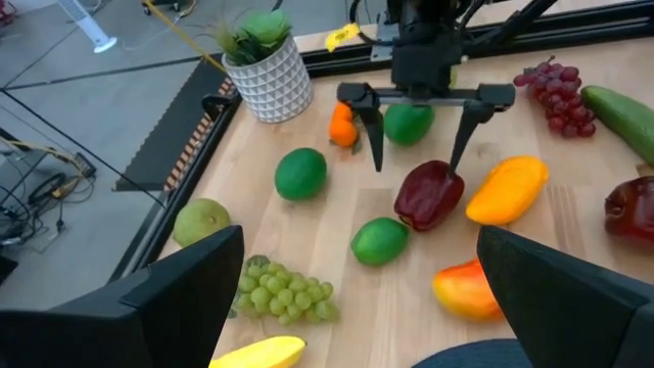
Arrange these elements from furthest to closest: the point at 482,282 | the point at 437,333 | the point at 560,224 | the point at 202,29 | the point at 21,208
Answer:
the point at 202,29 > the point at 21,208 > the point at 560,224 > the point at 437,333 > the point at 482,282

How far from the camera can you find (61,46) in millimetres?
4384

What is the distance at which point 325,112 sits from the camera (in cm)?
60.5

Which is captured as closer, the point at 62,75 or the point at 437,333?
the point at 437,333

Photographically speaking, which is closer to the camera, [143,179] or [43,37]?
[143,179]

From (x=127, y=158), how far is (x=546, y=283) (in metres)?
2.694

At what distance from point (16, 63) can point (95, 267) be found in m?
3.847

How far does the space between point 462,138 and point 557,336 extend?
296mm

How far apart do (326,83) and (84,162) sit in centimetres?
248.0

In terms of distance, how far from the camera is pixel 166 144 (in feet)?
7.349

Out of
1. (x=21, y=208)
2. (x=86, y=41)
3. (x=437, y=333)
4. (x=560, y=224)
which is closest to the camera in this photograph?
(x=437, y=333)

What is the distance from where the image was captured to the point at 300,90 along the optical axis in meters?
0.602

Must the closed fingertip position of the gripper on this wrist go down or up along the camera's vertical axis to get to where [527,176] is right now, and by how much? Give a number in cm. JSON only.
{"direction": "up", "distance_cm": 3.1}

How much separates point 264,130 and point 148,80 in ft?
9.710

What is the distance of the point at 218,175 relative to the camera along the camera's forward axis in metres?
0.586

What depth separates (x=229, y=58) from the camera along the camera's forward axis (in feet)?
1.821

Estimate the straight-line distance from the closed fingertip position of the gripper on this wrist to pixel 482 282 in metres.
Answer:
0.246

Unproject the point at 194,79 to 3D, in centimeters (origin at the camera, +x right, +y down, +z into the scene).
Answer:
(-110.9, -88.8, 270.9)

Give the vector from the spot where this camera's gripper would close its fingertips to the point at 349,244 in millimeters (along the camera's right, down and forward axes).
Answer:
(16, 55, 318)

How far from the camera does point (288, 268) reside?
43.2 cm

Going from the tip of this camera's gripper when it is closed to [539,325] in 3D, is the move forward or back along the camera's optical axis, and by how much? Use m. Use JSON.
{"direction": "back", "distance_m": 0.030}

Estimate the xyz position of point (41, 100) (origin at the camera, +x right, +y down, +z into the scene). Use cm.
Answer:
(-305.1, -91.7, 346.6)

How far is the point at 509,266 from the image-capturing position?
0.296ft

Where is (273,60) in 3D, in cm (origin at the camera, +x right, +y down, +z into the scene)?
(-9.1, -20.6, 53.7)

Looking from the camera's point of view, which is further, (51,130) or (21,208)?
(51,130)

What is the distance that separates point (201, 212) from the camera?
451 millimetres

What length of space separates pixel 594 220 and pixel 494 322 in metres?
0.162
